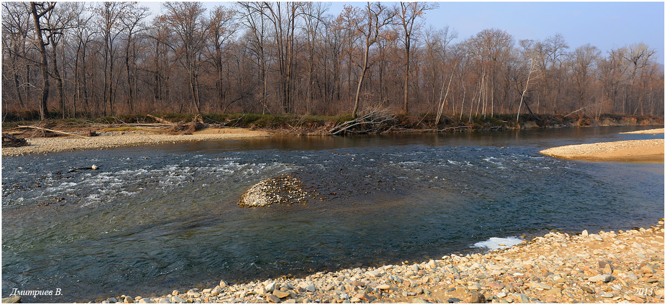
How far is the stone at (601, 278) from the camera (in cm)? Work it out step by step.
Edges: (588, 278), (615, 278)
Real size ≈ 34.2 cm
Size in the image = 615 − 588 = 27 px
Focal length ≈ 330 px
Distance from the camera = focal length × real size / size in the image = 330 × 34.2 / 27 = 418.0 cm
